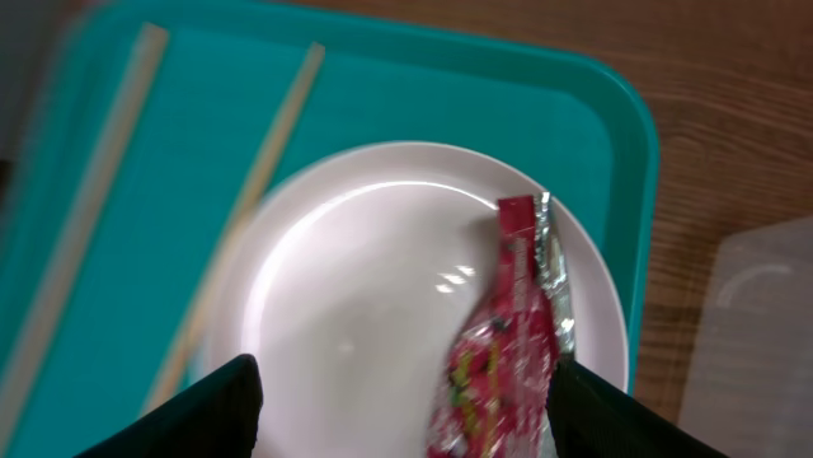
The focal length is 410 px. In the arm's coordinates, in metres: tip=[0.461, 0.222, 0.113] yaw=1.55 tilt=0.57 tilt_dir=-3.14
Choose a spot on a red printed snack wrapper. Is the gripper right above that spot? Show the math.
Red printed snack wrapper: at (501, 337)
Going straight down, the gripper lands at: (407, 330)
Error right in the image ≈ 0.041 m
Error up in the image ≈ -0.001 m
Image right, in the arm's axes = (cos(yaw), sin(yaw)) = (cos(1.55), sin(1.55)) = (0.021, 1.000)
Image up, in the arm's axes = (-sin(yaw), cos(yaw)) = (-1.000, 0.021)
Move = error right × image right + error up × image up = 0.041 × (0.021, 1.000) + (-0.001) × (-1.000, 0.021) = (0.002, 0.041) m
New position = tip + move = (0.461, 0.222) + (0.002, 0.041) = (0.463, 0.263) m
Distance to move = √(0.002² + 0.041²) = 0.041 m
Lined up (within 0.02 m)? 0.041 ≥ 0.02, so no
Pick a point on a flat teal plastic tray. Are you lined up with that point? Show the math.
Flat teal plastic tray: at (380, 70)
Going straight down, the gripper lands at: (407, 330)
Error right in the image ≈ -0.015 m
Error up in the image ≈ 0.136 m
Image right, in the arm's axes = (cos(yaw), sin(yaw)) = (cos(1.55), sin(1.55)) = (0.021, 1.000)
Image up, in the arm's axes = (-sin(yaw), cos(yaw)) = (-1.000, 0.021)
Move = error right × image right + error up × image up = -0.015 × (0.021, 1.000) + 0.136 × (-1.000, 0.021) = (-0.136, -0.012) m
New position = tip + move = (0.461, 0.222) + (-0.136, -0.012) = (0.325, 0.210) m
Distance to move = √((-0.136)² + (-0.012)²) = 0.137 m
Lined up (within 0.02 m)? 0.137 ≥ 0.02, so no
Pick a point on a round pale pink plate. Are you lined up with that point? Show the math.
Round pale pink plate: at (343, 293)
Going straight down, the gripper lands at: (407, 330)
Error right in the image ≈ -0.031 m
Error up in the image ≈ 0.017 m
Image right, in the arm's axes = (cos(yaw), sin(yaw)) = (cos(1.55), sin(1.55)) = (0.021, 1.000)
Image up, in the arm's axes = (-sin(yaw), cos(yaw)) = (-1.000, 0.021)
Move = error right × image right + error up × image up = -0.031 × (0.021, 1.000) + 0.017 × (-1.000, 0.021) = (-0.018, -0.031) m
New position = tip + move = (0.461, 0.222) + (-0.018, -0.031) = (0.443, 0.191) m
Distance to move = √((-0.018)² + (-0.031)²) = 0.036 m
Lined up (within 0.02 m)? 0.036 ≥ 0.02, so no
